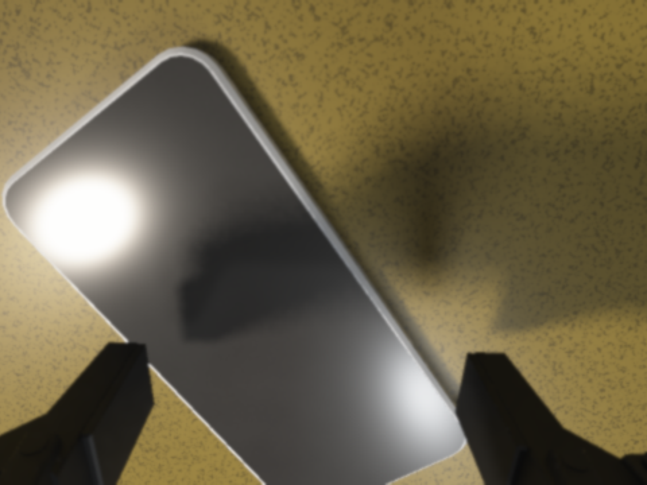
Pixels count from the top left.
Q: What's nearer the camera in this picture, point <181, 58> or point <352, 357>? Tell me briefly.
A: Looks like point <181, 58>.
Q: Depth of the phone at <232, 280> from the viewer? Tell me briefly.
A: About 12.7 cm.
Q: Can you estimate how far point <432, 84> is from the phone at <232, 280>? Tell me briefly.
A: roughly 7.9 cm
